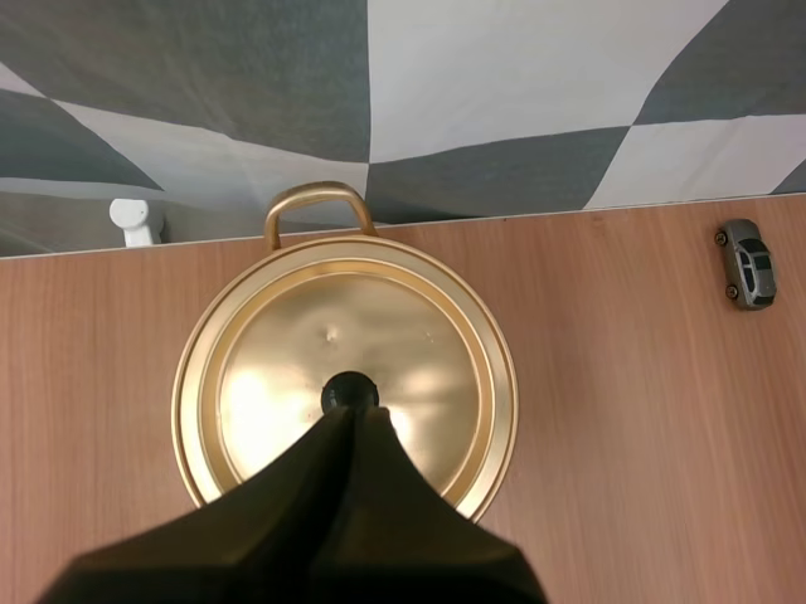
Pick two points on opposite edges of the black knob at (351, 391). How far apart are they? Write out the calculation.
Real size ≈ 2.6 cm
Endpoints: (321, 393), (376, 390)
Size in pixels = √((376 - 321)² + (393 - 390)²) = 55 px
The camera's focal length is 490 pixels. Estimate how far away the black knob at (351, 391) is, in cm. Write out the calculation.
Distance from the camera = focal length × real size / size in pixels = 490 × 2.6 / 55 = 23.2 cm
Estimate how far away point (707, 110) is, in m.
0.283
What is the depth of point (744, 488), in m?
0.338
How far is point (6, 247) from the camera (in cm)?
36.7
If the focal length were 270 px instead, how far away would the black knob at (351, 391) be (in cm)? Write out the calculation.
Distance from the camera = focal length × real size / size in pixels = 270 × 2.6 / 55 = 12.8 cm
